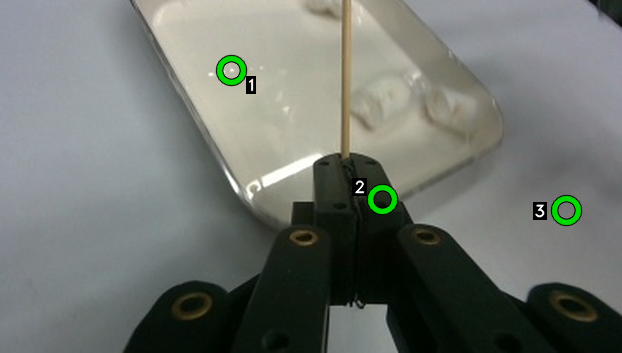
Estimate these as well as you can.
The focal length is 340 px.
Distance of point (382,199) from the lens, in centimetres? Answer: approximately 7.9 centimeters
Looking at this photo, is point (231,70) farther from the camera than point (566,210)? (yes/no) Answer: no
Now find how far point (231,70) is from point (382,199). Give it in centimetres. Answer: approximately 10.9 centimeters
